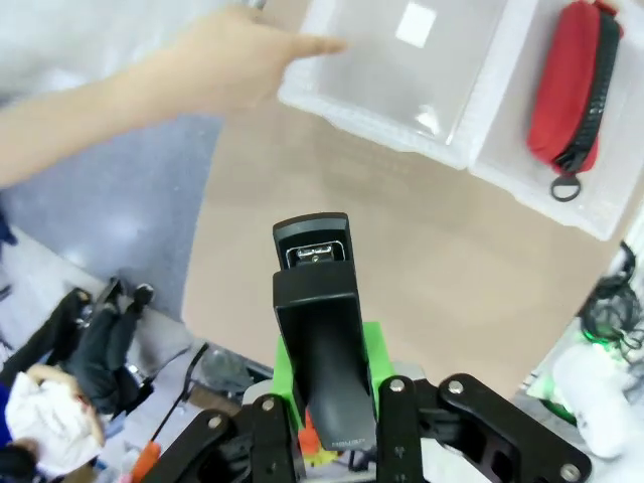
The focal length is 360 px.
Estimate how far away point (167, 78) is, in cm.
23.4
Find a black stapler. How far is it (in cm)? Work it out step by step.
Pixel: (317, 322)
Edge pixels: (283, 340), (363, 328)
Span in the image = sqrt((363 - 283)^2 + (340 - 328)^2) = 81 px
Physical span: about 2.6 cm
Depth = focal length * physical span / span in the image = 360 * 2.6 / 81 = 11.6 cm
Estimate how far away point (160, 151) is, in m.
1.210
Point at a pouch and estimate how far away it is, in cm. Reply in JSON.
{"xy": [574, 87], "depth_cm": 29.1}
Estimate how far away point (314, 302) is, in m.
0.109
